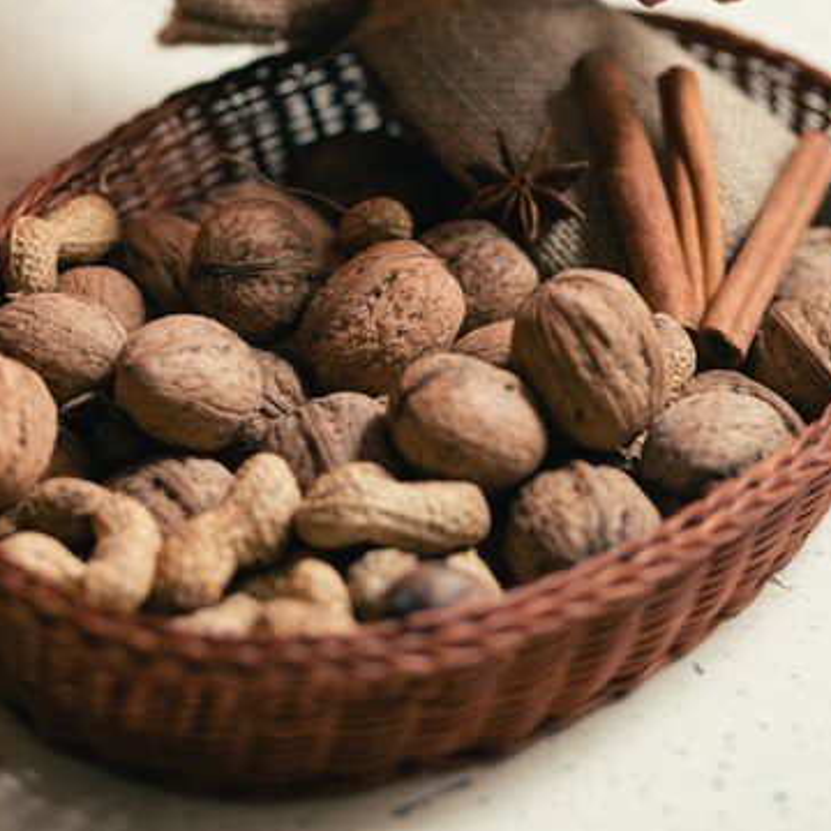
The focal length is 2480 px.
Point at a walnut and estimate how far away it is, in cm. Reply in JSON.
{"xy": [592, 356], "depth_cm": 49.7}
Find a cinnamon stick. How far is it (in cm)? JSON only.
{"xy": [633, 188], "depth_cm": 57.2}
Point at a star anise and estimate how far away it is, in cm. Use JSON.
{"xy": [525, 185], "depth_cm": 57.4}
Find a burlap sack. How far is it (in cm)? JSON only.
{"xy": [446, 38], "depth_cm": 60.1}
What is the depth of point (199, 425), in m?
0.50
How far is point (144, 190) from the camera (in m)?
0.59
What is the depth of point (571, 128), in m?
0.59
